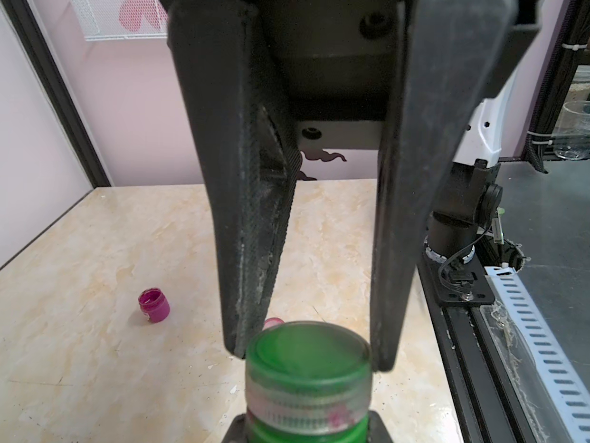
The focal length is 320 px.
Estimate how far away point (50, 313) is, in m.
0.467
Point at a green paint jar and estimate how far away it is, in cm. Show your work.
Position in the image: (308, 360)
Edges: (247, 424), (366, 427)
Size in pixels = √((366 − 247)² + (427 − 424)²) = 119 px
True size ≈ 2.9 cm
Depth = focal length × true size / size in pixels = 320 × 2.9 / 119 = 7.8 cm
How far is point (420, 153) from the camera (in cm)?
6.8
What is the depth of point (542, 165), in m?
0.665
